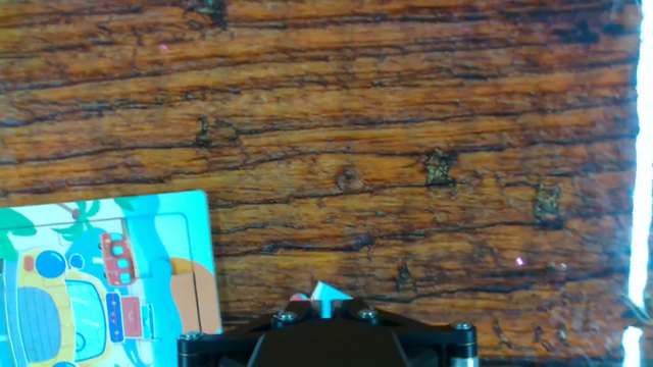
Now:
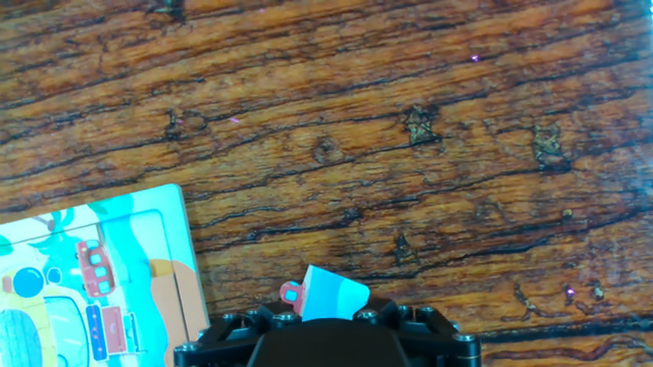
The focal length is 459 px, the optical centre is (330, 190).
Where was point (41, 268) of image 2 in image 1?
[63, 253]
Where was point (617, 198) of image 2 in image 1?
[595, 258]
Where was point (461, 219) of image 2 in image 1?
[459, 258]
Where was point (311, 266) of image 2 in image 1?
[320, 282]
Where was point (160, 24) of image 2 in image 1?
[199, 26]
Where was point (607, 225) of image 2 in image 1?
[582, 280]
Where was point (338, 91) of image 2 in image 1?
[367, 123]
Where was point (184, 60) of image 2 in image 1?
[220, 68]
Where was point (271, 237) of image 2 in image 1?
[287, 251]
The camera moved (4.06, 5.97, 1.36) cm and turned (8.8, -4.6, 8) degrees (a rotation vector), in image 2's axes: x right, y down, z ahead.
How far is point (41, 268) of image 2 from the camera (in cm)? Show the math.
Match in image 1: (63, 253)
Lens distortion: small
Without the rotation = (63, 253) rotated by (-8.8, 4.6, -8) degrees = (117, 357)
Shift in y = 357 − 268 = 89 px
Pixels from centre = 357 − 190 = 167 px
Depth = (focal length × move down − pixels from centre × move ahead) / shift = (459 × 5.97 − 167 × 1.36) / 89 = (2740.23 − 227.12) / 89 = 2513.11 / 89 = 28.2 cm
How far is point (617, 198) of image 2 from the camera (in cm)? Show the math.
Match in image 1: (595, 258)
Lens distortion: small
Without the rotation = (595, 258) rotated by (-8.8, 4.6, -8) degrees = (668, 294)
Shift in y = 294 − 198 = 96 px
Pixels from centre = 294 − 190 = 104 px
Depth = (focal length × move down − pixels from centre × move ahead) / shift = (459 × 5.97 − 104 × 1.36) / 96 = (2740.23 − 141.44) / 96 = 2598.79 / 96 = 27.1 cm
